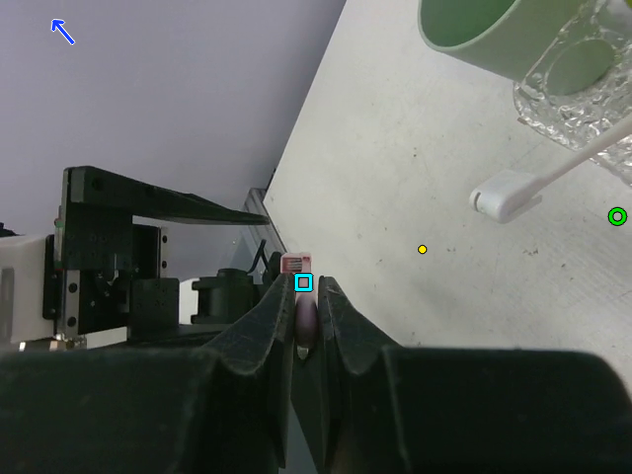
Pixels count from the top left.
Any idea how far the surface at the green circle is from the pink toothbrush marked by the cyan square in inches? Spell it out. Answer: Ten inches.
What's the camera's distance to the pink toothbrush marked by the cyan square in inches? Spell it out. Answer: Five inches.
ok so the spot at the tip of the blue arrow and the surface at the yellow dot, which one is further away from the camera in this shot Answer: The spot at the tip of the blue arrow.
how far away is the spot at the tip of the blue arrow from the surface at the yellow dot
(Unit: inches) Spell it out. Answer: Twenty-three inches.
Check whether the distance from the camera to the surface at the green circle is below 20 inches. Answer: Yes.
